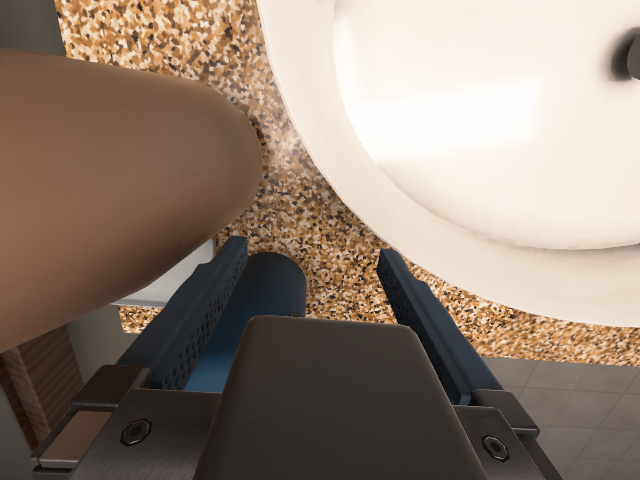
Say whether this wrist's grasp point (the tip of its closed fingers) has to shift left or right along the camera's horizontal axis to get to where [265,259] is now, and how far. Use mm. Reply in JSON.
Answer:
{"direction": "left", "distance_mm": 51}

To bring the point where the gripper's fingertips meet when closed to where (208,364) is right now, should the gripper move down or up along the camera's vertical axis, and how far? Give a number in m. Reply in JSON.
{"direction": "down", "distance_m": 0.062}

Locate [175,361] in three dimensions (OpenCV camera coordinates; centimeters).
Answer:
(-4.2, 3.5, 7.8)

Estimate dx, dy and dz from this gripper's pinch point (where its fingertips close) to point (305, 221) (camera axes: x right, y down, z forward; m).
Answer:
(-0.011, -0.028, 0.116)

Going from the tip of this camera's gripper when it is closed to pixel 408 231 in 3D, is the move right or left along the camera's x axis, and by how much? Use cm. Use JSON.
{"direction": "right", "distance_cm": 7.2}

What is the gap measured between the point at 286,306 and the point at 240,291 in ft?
0.13

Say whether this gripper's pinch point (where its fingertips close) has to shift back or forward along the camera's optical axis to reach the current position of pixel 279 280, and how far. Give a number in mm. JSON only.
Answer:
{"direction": "forward", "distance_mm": 76}

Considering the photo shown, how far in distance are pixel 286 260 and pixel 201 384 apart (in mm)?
150

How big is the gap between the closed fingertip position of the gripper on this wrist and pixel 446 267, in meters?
0.11

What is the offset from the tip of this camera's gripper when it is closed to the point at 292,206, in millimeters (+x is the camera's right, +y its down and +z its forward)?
(-24, -43, 109)

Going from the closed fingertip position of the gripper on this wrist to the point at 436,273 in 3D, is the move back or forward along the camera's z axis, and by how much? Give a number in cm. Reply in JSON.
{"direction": "forward", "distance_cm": 3.3}

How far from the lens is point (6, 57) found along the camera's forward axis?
0.265ft

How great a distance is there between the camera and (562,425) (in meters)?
1.77

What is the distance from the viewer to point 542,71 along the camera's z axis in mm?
232

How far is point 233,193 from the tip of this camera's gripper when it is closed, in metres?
0.06

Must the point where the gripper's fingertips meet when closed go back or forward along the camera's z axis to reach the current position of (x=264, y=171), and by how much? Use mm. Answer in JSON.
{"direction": "forward", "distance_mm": 96}

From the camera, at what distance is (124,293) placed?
0.352ft

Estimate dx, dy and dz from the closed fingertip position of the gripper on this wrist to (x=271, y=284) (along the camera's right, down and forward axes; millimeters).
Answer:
(-38, 29, 65)

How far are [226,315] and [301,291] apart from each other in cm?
8.5

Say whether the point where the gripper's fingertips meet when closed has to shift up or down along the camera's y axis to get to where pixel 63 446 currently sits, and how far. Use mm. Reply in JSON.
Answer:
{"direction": "down", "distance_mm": 31}
